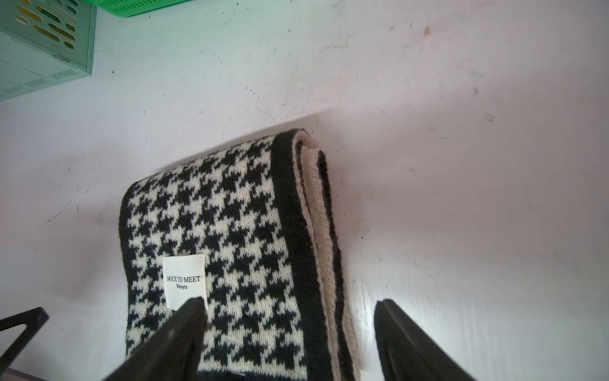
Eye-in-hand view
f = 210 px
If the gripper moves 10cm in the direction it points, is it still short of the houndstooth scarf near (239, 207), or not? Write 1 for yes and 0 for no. 0
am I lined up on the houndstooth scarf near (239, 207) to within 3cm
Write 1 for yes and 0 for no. 0
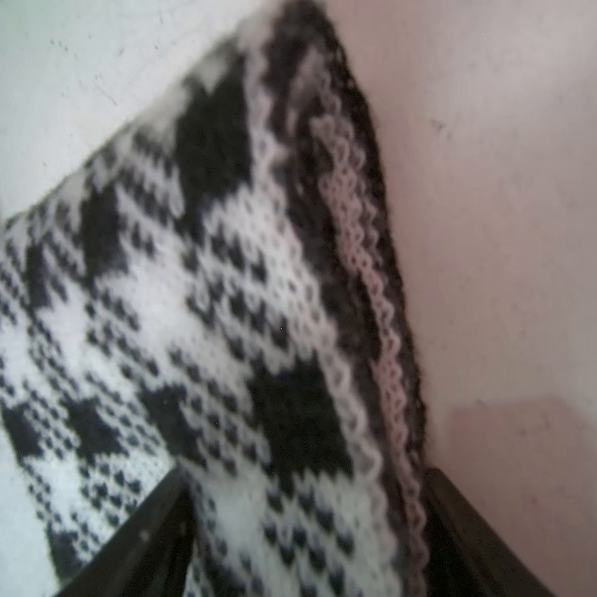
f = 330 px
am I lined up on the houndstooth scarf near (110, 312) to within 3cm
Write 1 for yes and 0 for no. 0
